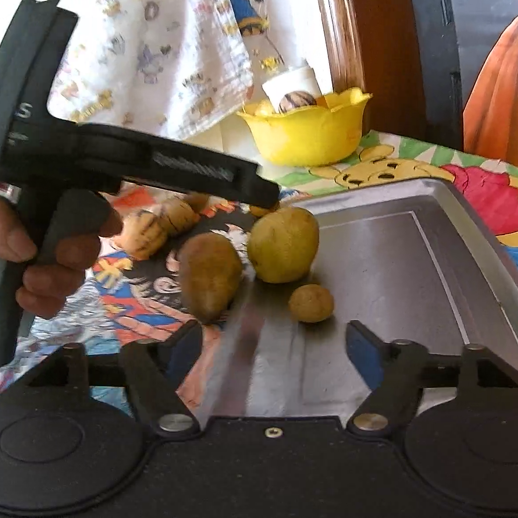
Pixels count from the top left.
Input: I'm trying to figure out which is smaller in real life, the small round yellowish fruit at (311, 303) or the brown oval fruit at (210, 276). Which is it?
Output: small round yellowish fruit
Input: To get the small round yellowish fruit at (311, 303) over to the brown oval fruit at (210, 276), would it have to go right or left in the image?
Output: left
Input: which direction does the small round yellowish fruit at (311, 303) need to be dragged to reach the tray at (426, 260), right or left?
Output: right
Input: If the tray at (426, 260) were picked up and set down at the larger yellow-green fruit at (284, 244), which way would it have moved across the image: left or right?
Output: left
Input: Is the larger yellow-green fruit at (284, 244) too wide for fingers limited to a 3 inches opening? True or false?
Output: False
